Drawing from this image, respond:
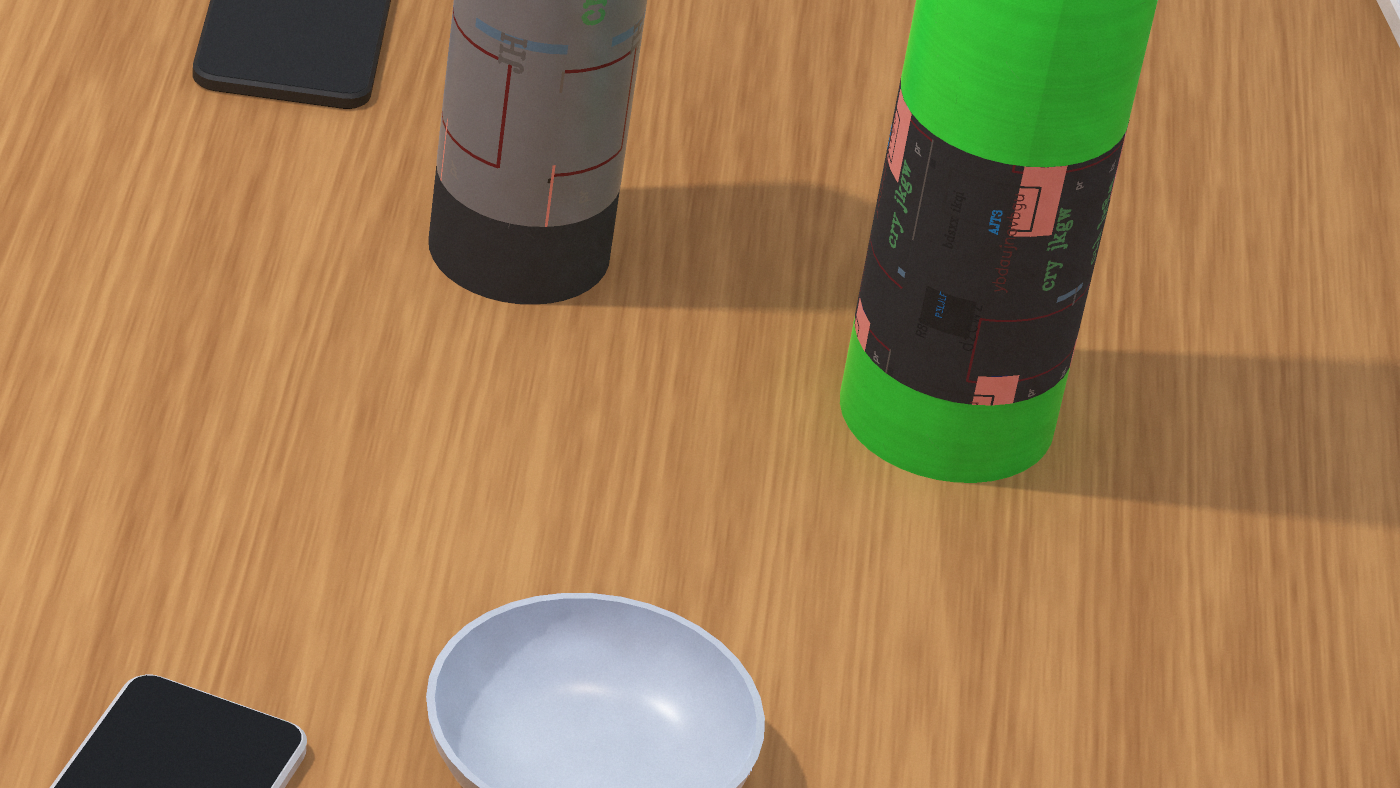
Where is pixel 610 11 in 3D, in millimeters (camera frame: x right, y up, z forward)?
(-35, 149, 1554)

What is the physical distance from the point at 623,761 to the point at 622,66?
0.30 metres

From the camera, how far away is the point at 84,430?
5.050 ft

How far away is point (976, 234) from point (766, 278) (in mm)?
180

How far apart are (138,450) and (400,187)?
20.7 centimetres

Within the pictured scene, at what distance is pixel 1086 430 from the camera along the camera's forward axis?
1.62 metres

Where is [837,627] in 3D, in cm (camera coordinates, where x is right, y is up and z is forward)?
(5.2, -8.8, 150.7)

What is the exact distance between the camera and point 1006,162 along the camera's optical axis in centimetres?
148.5

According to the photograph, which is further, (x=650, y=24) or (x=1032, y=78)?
(x=650, y=24)

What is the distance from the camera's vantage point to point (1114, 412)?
64.18 inches

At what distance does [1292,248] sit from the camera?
173.5 centimetres

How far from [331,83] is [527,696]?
1.251ft

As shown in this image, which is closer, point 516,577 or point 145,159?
point 516,577

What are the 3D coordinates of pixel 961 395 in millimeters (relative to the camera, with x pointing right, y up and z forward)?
(102, -1, 1555)

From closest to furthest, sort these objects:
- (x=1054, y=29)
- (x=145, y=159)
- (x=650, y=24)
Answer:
1. (x=1054, y=29)
2. (x=145, y=159)
3. (x=650, y=24)

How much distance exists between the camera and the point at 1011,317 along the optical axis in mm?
1531

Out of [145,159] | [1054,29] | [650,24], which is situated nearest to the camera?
[1054,29]

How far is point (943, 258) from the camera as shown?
151.9 centimetres

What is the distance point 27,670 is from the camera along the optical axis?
143.3cm

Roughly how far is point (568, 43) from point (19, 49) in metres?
0.30

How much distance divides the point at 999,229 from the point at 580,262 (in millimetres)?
206

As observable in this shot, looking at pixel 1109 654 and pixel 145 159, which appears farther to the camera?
pixel 145 159

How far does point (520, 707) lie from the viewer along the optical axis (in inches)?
56.83
